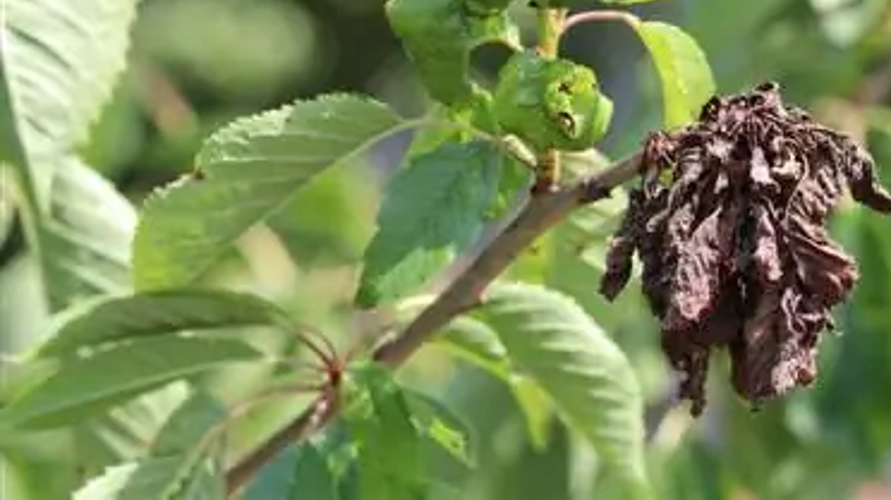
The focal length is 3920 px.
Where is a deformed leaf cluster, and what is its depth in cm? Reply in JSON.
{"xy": [743, 240], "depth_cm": 77.3}
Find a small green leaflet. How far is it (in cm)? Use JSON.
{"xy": [247, 183], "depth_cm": 88.5}
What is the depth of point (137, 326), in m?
0.895
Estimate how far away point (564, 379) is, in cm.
93.7
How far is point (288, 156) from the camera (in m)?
0.883
